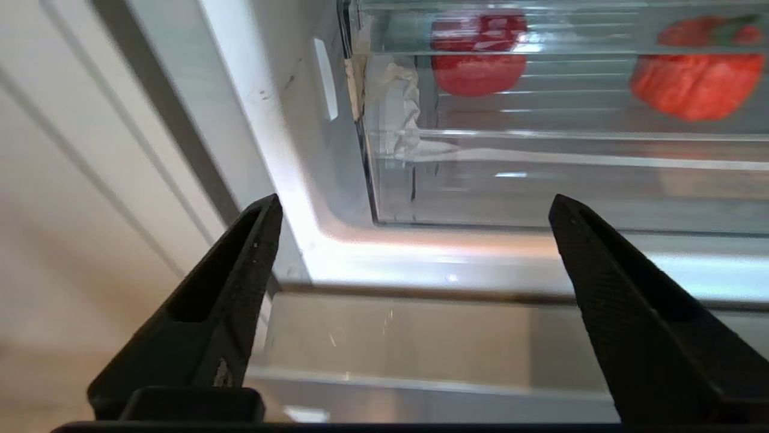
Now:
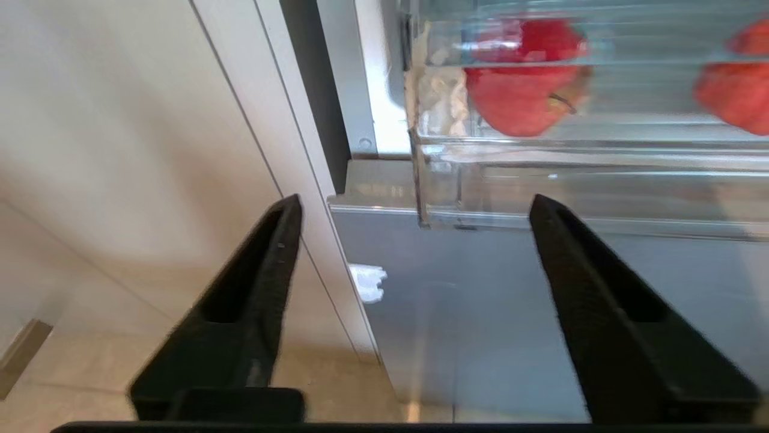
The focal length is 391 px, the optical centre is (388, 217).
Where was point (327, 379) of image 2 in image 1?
out of view
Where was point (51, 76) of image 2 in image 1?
out of view
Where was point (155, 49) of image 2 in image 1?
out of view
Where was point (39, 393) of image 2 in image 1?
out of view
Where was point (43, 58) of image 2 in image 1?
out of view
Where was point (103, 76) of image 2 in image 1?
out of view
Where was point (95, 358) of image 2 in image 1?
out of view
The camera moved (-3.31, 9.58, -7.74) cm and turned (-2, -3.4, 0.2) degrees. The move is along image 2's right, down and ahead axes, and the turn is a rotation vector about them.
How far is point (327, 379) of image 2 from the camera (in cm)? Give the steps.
In image 1: out of view, so can't triangulate
Depth by eye ≈ 99.2 cm
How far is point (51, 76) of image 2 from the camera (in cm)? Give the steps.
In image 1: out of view, so can't triangulate
Depth by eye ≈ 36.2 cm
